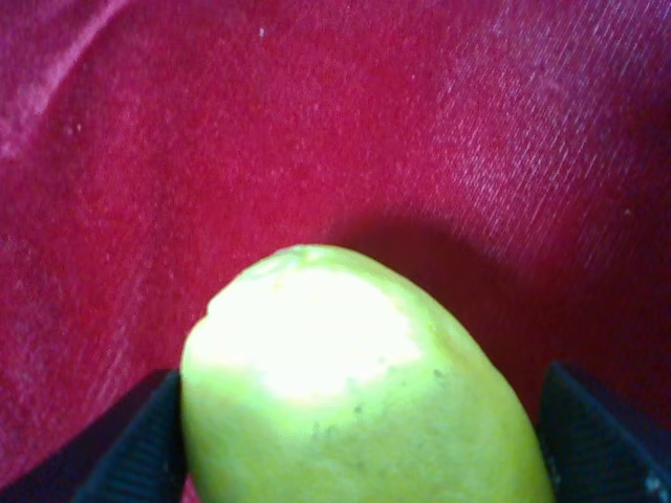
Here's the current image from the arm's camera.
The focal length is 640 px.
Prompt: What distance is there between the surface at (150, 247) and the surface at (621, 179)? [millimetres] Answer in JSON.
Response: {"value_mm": 113}

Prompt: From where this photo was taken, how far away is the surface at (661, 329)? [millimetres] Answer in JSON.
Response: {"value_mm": 142}

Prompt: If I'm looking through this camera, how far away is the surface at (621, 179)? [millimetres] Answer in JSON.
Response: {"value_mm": 151}

